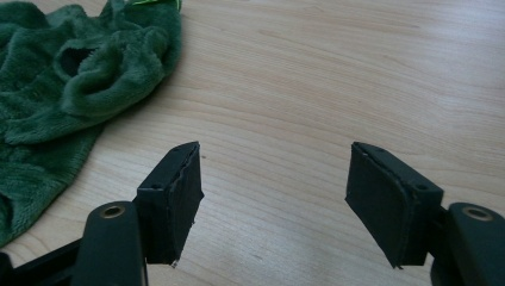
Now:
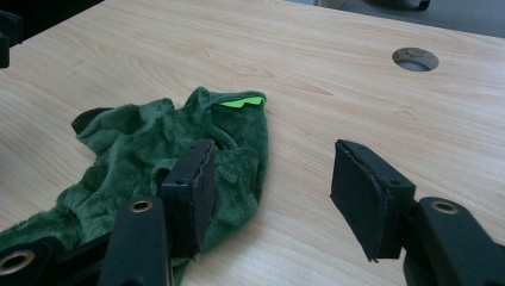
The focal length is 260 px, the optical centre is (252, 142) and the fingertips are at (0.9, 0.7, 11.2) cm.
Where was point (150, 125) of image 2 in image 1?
[57, 26]
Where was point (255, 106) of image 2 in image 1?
[168, 2]
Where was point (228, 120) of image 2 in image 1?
[139, 15]
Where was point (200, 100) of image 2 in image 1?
[114, 5]
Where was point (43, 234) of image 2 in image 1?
out of view
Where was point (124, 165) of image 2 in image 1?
[23, 52]
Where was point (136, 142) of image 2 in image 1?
[38, 34]
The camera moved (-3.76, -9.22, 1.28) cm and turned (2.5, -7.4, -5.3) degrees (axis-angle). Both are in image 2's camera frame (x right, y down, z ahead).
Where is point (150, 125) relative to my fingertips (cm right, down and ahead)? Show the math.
Same point in image 1: (57, 26)
Lens distortion: small
With the camera's turn undone = (57, 26) rotated by (-2.5, 7.4, 5.3) degrees = (118, 33)
Disparity in y = 33 - 125 = -92 px
Pixels from centre = 33 - 142 = -109 px
Depth = (focal length * move down - pixels from centre * move ahead) / disparity = (260 * (-9.22) - (-109) * 1.28) / (-92) = (-2397.2 - (-139.52)) / (-92) = -2257.68 / (-92) = 24.5 cm
Right of the camera = (x - centre x) * depth / focal length = (150 - 252) * 24.5 / 260 = -9.6 cm
Down from the camera = (y - centre y) * depth / focal length = (125 - 142) * 24.5 / 260 = -1.6 cm
From the fingertips = (right, down, depth) - fingertips = (-9.6, -1.6, 24.5) - (0.9, 0.7, 11.2) = (-10.5, -2.3, 13.3) cm
Between the fingers? no
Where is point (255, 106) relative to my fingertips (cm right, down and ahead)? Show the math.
Same point in image 1: (168, 2)
Lens distortion: small
With the camera's turn undone = (168, 2) rotated by (-2.5, 7.4, 5.3) degrees = (217, 15)
Disparity in y = 15 - 106 = -91 px
Pixels from centre = 15 - 142 = -127 px
Depth = (focal length * move down - pixels from centre * move ahead) / disparity = (260 * (-9.22) - (-127) * 1.28) / (-91) = (-2397.2 - (-162.56)) / (-91) = -2234.64 / (-91) = 24.6 cm
Right of the camera = (x - centre x) * depth / focal length = (255 - 252) * 24.6 / 260 = 0.3 cm
Down from the camera = (y - centre y) * depth / focal length = (106 - 142) * 24.6 / 260 = -3.4 cm
From the fingertips = (right, down, depth) - fingertips = (0.3, -3.4, 24.6) - (0.9, 0.7, 11.2) = (-0.6, -4.1, 13.4) cm
Between the fingers? no
